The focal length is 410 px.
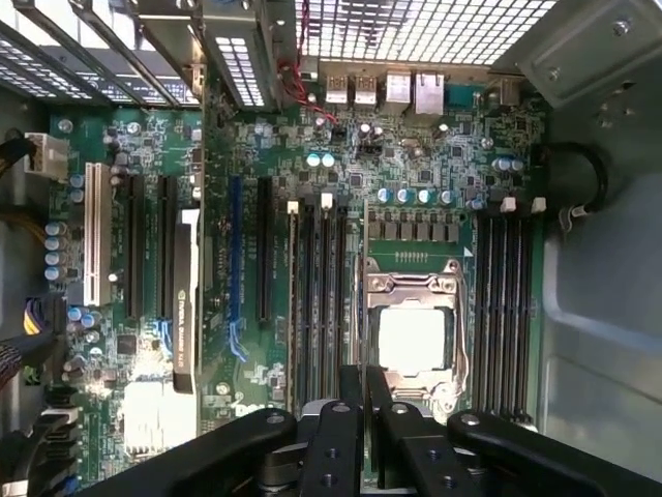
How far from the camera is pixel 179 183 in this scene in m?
0.258

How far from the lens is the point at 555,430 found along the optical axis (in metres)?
0.258

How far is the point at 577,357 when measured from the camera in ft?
0.791

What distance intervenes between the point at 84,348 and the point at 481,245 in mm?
264

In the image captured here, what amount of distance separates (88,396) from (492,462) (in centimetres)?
25.6

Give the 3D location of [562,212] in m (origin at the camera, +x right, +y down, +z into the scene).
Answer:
(0.147, -0.026, 0.256)

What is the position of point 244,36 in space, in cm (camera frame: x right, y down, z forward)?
(-3.5, -8.8, 16.4)

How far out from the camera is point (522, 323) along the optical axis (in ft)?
0.886

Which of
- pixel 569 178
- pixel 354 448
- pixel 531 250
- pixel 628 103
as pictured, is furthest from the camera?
pixel 531 250

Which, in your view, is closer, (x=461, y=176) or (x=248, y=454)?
(x=248, y=454)

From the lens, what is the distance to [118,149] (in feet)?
0.836

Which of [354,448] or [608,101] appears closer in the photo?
[354,448]

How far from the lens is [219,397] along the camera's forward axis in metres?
0.263

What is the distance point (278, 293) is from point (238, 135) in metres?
0.105

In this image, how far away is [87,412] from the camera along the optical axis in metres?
0.258

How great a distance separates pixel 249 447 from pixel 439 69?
223mm

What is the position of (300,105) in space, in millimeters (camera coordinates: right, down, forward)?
(-19, -95, 262)

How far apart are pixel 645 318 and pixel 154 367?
0.276 meters

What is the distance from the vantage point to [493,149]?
27.0 centimetres

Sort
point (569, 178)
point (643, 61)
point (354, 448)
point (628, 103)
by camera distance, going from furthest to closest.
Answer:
1. point (569, 178)
2. point (628, 103)
3. point (643, 61)
4. point (354, 448)

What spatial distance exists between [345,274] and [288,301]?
0.041 metres

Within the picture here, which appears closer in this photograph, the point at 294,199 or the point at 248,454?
the point at 248,454

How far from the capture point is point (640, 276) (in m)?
0.196
